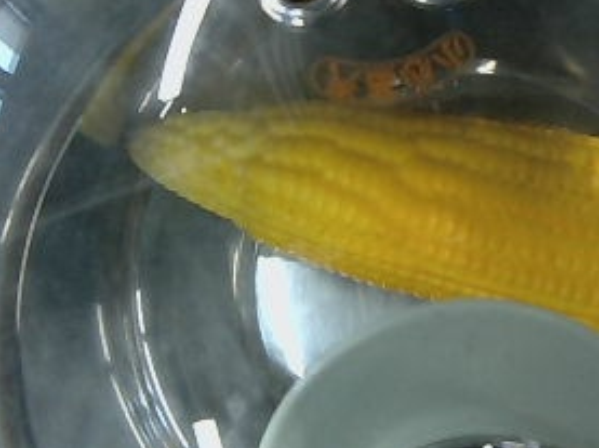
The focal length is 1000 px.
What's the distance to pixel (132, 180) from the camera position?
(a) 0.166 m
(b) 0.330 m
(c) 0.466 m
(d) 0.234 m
(d) 0.234 m
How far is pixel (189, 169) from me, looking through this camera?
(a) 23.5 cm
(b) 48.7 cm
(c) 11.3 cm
(a) 23.5 cm
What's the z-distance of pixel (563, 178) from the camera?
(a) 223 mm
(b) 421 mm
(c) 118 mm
(a) 223 mm
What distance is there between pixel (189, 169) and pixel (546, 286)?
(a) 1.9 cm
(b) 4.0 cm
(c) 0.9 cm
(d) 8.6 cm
(d) 8.6 cm
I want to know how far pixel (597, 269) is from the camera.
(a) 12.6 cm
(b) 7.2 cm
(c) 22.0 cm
(c) 22.0 cm
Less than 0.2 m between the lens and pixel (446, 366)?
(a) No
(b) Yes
(b) Yes
